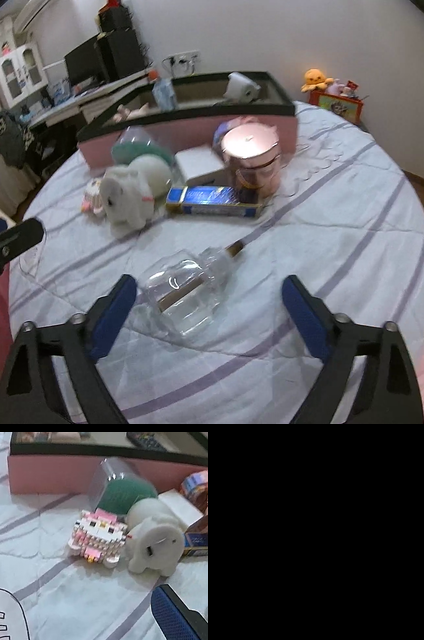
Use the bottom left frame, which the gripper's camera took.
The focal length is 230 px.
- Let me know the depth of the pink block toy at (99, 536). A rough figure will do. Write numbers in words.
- one hundred seventy-eight millimetres
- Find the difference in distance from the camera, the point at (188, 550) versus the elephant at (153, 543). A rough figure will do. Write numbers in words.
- thirty-eight millimetres
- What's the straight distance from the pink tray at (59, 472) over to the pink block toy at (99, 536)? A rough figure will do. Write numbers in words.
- eighty-five millimetres
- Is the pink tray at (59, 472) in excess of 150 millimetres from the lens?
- yes
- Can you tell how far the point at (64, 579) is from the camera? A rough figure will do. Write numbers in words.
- one hundred seventy-one millimetres
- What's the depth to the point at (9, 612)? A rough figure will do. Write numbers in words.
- one hundred forty-one millimetres
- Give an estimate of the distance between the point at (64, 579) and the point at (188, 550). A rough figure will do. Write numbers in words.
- one hundred nineteen millimetres
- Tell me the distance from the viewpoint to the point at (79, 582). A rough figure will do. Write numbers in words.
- one hundred seventy-three millimetres
